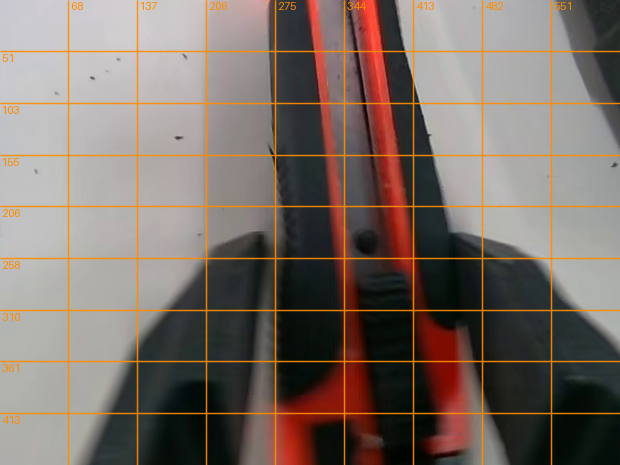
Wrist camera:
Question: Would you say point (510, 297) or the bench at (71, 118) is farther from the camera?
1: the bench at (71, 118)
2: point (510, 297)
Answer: 1

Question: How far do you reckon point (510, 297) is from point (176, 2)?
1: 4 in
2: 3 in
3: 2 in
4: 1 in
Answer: 1

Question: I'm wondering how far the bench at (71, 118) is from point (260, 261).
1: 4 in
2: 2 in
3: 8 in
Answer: 2

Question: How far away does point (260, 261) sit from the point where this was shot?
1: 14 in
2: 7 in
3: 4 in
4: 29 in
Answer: 3

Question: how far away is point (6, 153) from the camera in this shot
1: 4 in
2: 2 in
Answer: 1

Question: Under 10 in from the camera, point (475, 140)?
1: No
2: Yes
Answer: 2

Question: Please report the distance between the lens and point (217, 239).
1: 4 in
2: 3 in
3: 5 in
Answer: 1

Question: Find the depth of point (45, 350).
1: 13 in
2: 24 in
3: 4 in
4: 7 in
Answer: 3

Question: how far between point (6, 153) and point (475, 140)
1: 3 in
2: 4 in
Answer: 2

